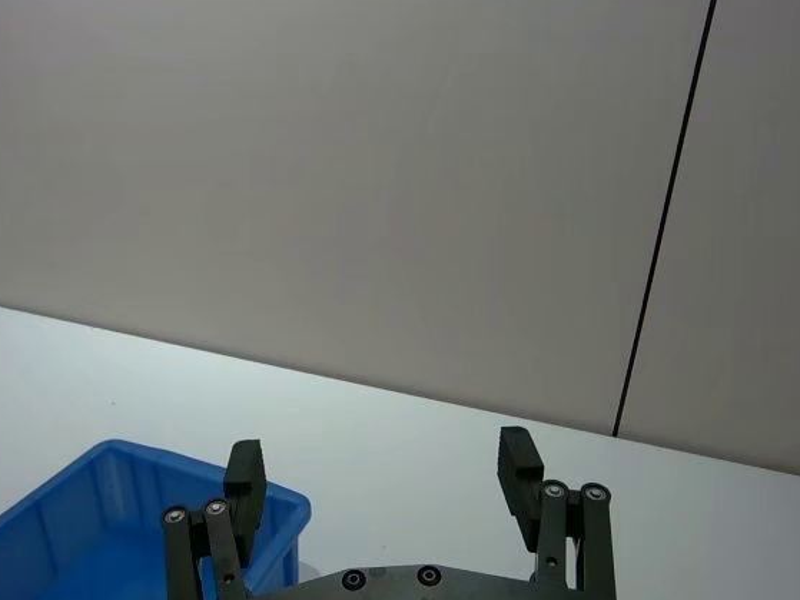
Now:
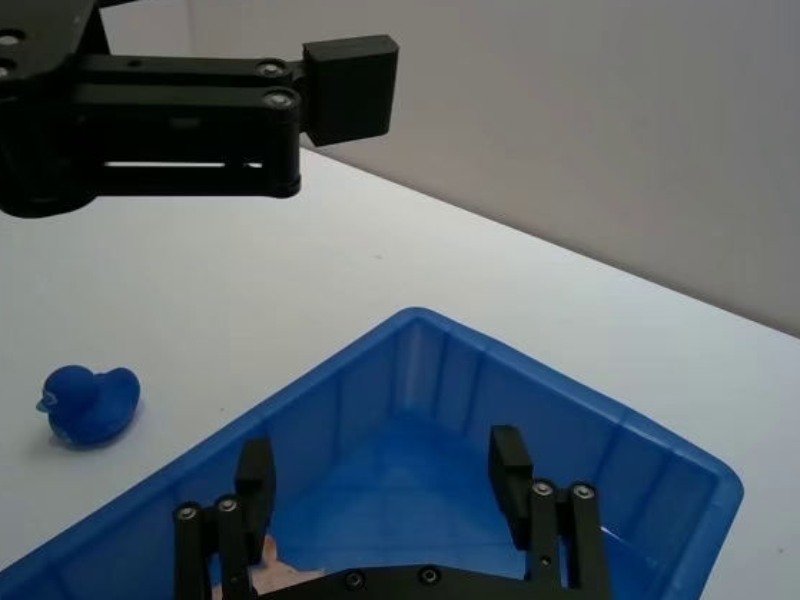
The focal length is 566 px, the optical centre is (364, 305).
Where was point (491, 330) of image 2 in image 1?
[202, 444]
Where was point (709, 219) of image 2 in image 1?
[351, 328]
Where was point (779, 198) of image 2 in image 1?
[384, 308]
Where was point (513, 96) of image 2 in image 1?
[204, 260]
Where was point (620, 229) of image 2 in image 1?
[302, 345]
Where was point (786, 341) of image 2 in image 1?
[417, 403]
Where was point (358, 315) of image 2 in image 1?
hidden
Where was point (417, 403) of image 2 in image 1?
[127, 515]
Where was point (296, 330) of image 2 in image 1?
[32, 482]
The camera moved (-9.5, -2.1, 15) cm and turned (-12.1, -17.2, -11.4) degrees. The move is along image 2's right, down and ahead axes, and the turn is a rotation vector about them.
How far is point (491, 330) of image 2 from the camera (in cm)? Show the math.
Same point in image 1: (202, 444)
Lens distortion: small
Without the rotation = (202, 444) rotated by (12.1, 17.2, 11.4) degrees = (366, 303)
Disparity in x = 366 - 491 = -125 px
Pixels from centre = 366 - 364 = 2 px
Depth = (focal length × move right - pixels from centre × move ahead) / disparity = (566 × (-9.5) - 2 × 15) / (-125) = (-5377 - 30) / (-125) = -5407 / (-125) = 43.3 cm
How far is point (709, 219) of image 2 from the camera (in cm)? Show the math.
Same point in image 1: (351, 328)
Lens distortion: small
Without the rotation = (351, 328) rotated by (12.1, 17.2, 11.4) degrees = (533, 220)
Disparity in x = 533 - 709 = -176 px
Pixels from centre = 533 - 364 = 169 px
Depth = (focal length × move right - pixels from centre × move ahead) / disparity = (566 × (-9.5) - 169 × 15) / (-176) = (-5377 - 2535) / (-176) = -7912 / (-176) = 45.0 cm
